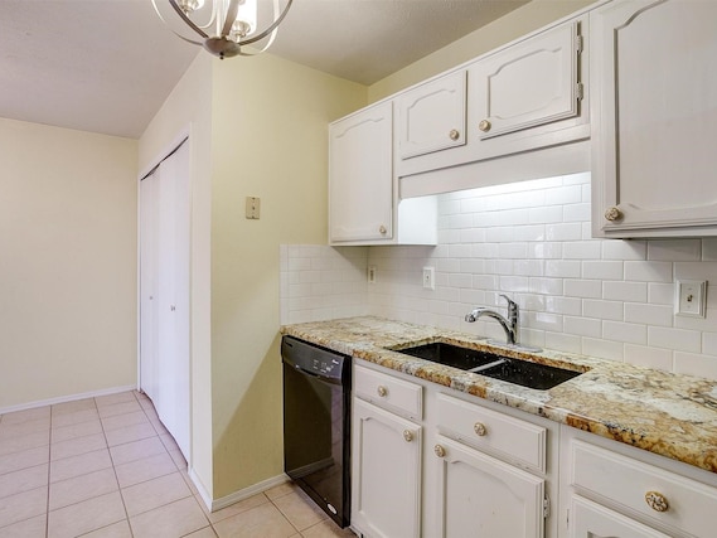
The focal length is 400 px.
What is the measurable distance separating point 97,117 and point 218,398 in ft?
8.50

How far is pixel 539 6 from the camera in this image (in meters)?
1.66

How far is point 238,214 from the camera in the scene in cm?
206

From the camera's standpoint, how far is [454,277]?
6.62ft

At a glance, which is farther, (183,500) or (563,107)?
(183,500)

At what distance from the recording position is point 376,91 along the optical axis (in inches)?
100

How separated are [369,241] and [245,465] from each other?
4.42ft

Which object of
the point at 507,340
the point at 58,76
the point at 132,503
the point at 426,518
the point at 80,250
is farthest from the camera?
the point at 80,250

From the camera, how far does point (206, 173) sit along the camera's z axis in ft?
6.72

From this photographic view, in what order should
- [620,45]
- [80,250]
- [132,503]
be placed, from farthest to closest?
[80,250]
[132,503]
[620,45]

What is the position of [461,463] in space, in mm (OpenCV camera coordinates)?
(336, 629, 1271)

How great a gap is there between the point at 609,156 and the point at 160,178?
2940 millimetres

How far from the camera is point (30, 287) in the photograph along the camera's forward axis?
11.1 ft

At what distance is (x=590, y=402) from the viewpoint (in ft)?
3.37

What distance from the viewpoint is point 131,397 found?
3.67 m

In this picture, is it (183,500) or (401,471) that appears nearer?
(401,471)

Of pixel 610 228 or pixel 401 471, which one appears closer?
pixel 610 228

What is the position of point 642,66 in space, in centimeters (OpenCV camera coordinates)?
(80, -57, 109)

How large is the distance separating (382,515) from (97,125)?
12.0 feet

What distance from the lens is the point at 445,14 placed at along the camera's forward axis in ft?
5.91

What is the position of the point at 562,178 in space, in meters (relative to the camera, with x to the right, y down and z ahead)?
(0.83, -0.37, 1.57)

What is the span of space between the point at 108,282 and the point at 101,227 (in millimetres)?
512

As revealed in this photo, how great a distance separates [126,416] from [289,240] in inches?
87.8
